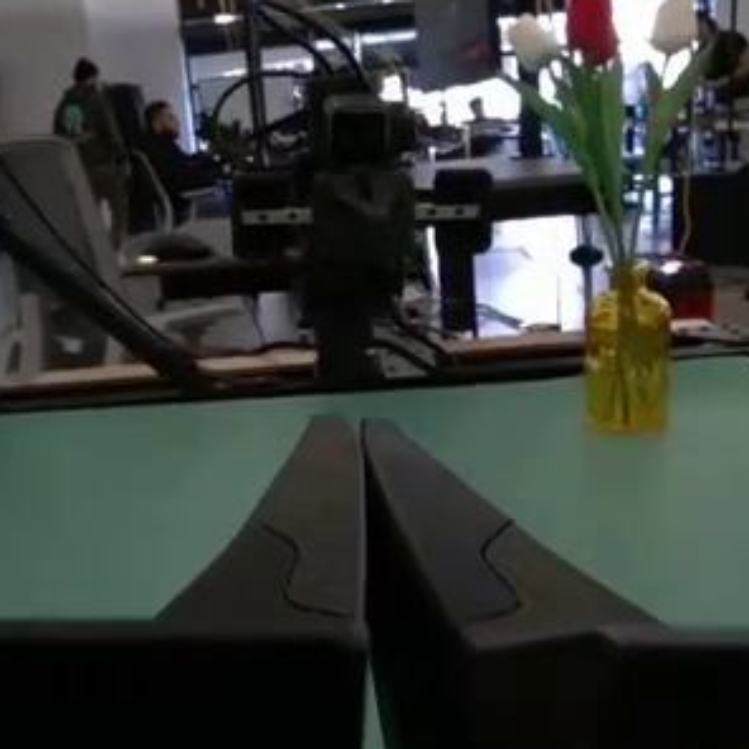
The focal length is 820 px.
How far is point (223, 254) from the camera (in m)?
1.298
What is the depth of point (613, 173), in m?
0.621
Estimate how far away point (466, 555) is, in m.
0.068
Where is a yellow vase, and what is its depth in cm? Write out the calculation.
Location: (631, 317)
Opposite edges: (627, 266), (627, 431)
Apparent size = 431 - 266 = 165 px
Actual size ≈ 12.6 cm
Depth = focal length × actual size / apparent size = 820 × 12.6 / 165 = 62.6 cm
